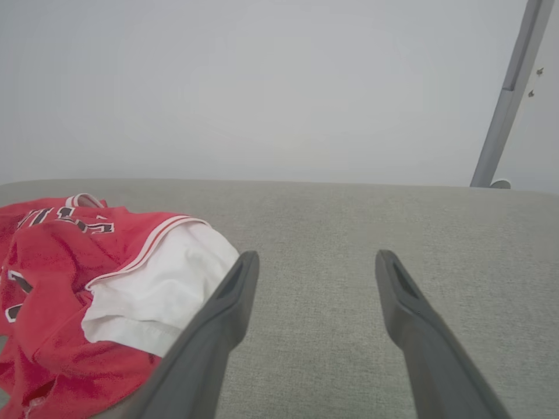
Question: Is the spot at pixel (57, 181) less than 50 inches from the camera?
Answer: yes

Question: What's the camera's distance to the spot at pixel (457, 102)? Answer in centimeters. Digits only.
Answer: 48.0

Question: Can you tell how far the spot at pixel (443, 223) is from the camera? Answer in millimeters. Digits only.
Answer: 326

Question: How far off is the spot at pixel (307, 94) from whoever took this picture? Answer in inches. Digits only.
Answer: 20.7

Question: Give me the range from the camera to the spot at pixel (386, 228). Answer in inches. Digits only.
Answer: 12.9

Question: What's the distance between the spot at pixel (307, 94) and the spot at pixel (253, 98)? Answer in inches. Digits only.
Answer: 4.1

